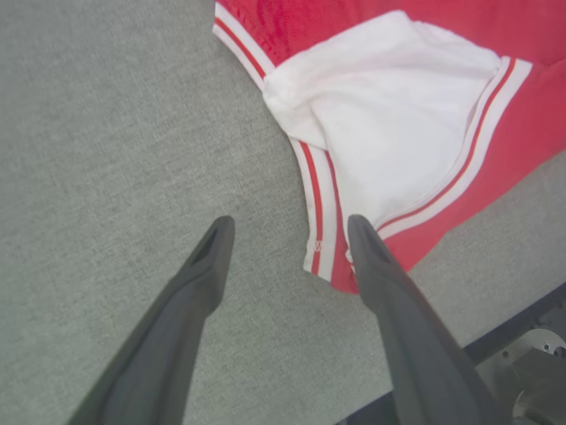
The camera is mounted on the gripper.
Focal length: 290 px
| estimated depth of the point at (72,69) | 17.6 cm |
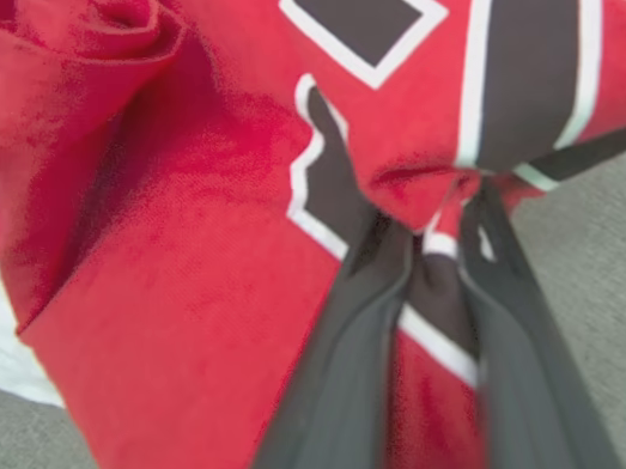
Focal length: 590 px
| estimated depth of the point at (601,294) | 17.5 cm |
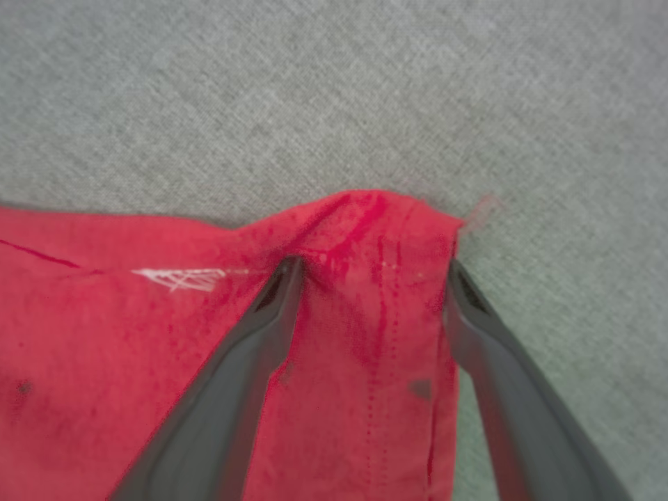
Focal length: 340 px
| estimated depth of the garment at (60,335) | 9.6 cm |
